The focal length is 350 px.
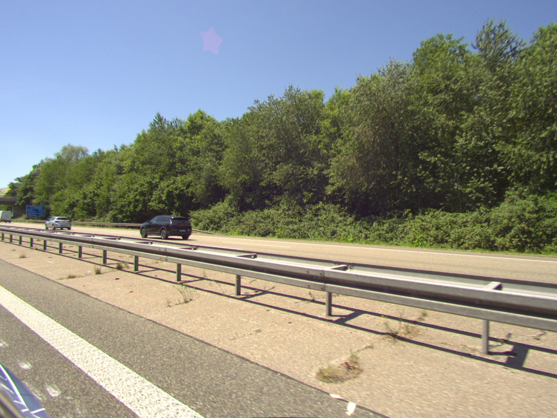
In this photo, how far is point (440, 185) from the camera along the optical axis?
2752 cm

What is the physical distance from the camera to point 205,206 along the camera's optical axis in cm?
4883

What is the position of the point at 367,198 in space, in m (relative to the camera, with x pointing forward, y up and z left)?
(34.08, 1.03, -8.81)

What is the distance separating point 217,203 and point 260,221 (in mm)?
11364

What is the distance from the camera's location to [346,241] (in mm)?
29156

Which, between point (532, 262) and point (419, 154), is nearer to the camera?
point (532, 262)

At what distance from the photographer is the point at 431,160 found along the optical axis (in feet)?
89.0

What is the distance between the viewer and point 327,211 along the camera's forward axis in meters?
35.6

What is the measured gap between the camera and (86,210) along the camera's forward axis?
231 feet

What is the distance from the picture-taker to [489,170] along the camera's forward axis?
2477cm

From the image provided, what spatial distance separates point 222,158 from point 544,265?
4415cm

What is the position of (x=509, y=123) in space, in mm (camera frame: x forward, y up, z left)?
(25207, 6105, -17010)

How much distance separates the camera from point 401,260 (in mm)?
13650

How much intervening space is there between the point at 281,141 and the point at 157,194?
71.3 ft

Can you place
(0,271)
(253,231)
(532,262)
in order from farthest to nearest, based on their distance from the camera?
(253,231) > (532,262) > (0,271)

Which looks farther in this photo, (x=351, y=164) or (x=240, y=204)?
(x=240, y=204)

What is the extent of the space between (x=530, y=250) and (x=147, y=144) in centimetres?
6175

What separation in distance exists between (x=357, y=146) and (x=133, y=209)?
39.0 meters

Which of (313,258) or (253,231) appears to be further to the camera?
(253,231)

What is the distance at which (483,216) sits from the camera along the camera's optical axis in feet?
81.6

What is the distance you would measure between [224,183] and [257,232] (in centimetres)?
1421

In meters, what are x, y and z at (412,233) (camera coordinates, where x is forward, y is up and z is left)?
(26.53, -1.81, -10.30)

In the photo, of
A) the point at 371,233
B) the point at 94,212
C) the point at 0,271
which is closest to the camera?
the point at 0,271
